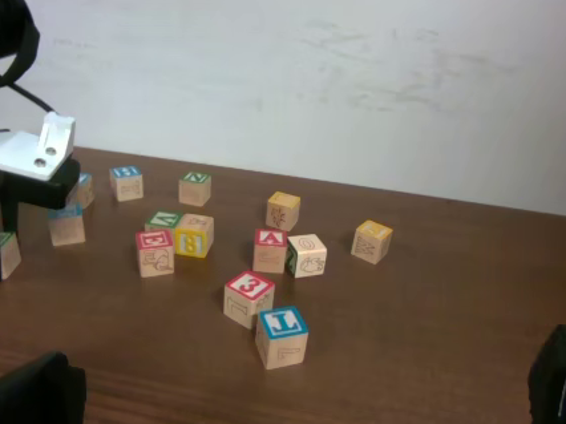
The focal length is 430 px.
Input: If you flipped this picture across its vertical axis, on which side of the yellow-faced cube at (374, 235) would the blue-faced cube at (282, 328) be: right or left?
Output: Right
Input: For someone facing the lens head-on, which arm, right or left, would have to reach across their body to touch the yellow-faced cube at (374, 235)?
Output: Right
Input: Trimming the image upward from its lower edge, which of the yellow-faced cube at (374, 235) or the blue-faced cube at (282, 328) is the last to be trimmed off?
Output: The yellow-faced cube
